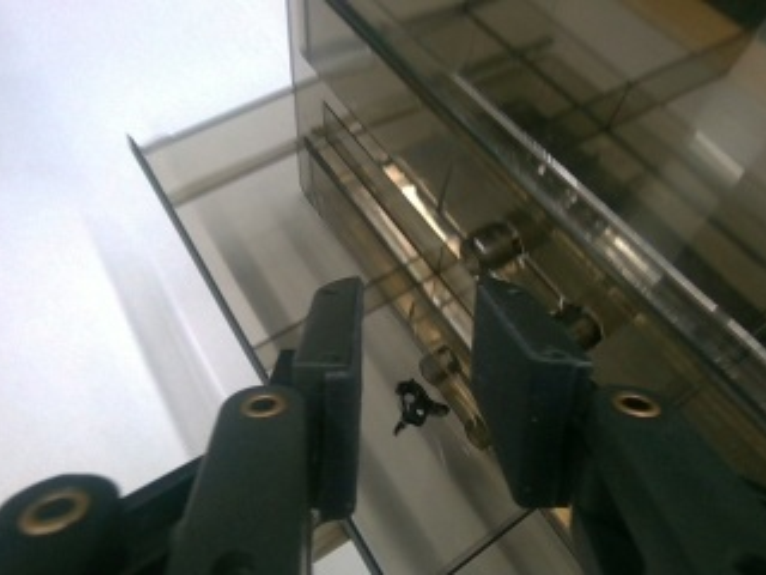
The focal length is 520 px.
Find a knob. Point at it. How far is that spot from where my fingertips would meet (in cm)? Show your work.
Where the fingertips would meet: at (404, 327), depth ≈ 11.2 cm
Knob: at (496, 245), depth ≈ 11.7 cm
Ahead = object depth - fingertip depth = 11.7 - 11.2 = 0.5 cm
Right of the fingertips ≈ 2.1 cm
Down from the fingertips ≈ -1.8 cm
Total distance = √(ahead² + right² + down²) = √(0.5² + 2.1² + (-1.8)²) = 2.8 cm
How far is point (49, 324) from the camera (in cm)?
19.6
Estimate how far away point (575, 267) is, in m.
0.106
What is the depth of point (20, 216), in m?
0.220
